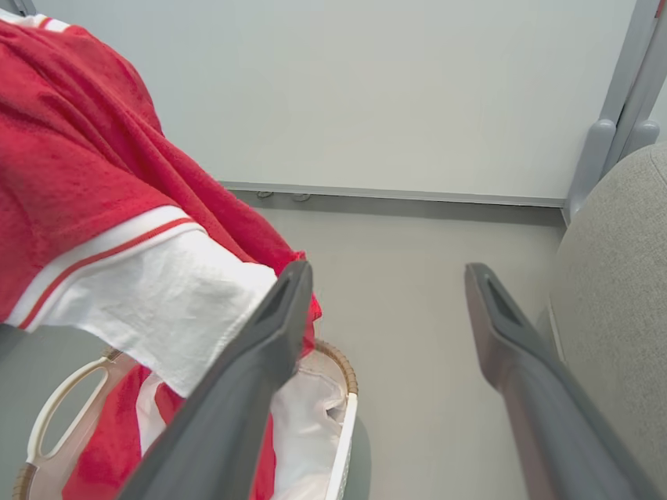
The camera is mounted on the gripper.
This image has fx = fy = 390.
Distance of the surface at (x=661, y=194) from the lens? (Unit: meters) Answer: 0.294 m or so.
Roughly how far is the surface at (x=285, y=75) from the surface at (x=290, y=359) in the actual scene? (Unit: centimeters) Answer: It comes to 64.5 cm.
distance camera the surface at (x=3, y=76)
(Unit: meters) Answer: About 0.171 m from the camera.
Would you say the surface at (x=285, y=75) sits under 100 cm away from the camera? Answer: Yep
